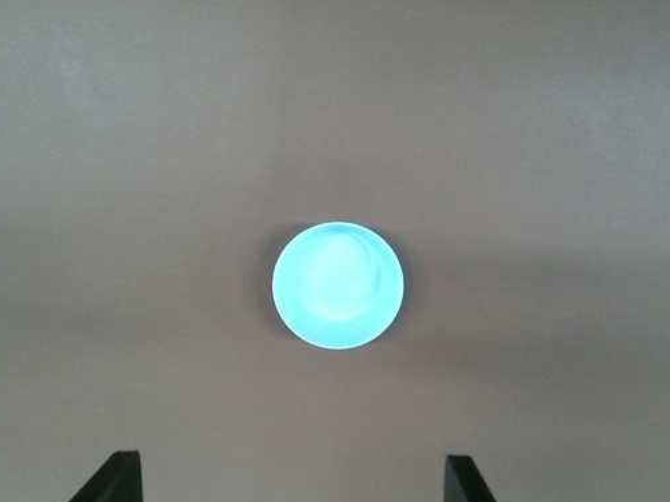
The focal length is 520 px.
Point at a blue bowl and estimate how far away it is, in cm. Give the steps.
Location: (338, 273)
Edges: (272, 285), (402, 285)
Span in pixels = 402 − 272 = 130 px
Physical span ≈ 12.1 cm
Depth = focal length × physical span / span in pixels = 520 × 12.1 / 130 = 48.4 cm
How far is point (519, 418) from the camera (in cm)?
55.2
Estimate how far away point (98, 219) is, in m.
0.502
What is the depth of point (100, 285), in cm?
51.8
